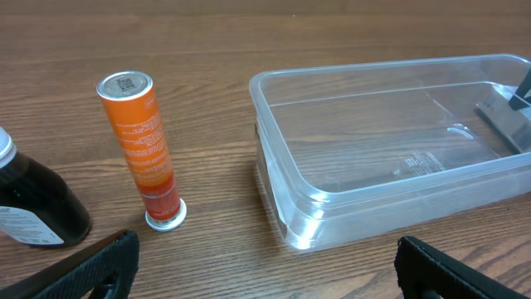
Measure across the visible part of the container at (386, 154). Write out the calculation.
True size ~ 16.0 cm
Edges: (389, 63), (403, 226)
Apparent size = sqrt((403 - 389)**2 + (226 - 63)**2) = 164 px
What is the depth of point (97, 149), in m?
0.280
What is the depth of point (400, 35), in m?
0.561
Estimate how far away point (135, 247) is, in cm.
9.5
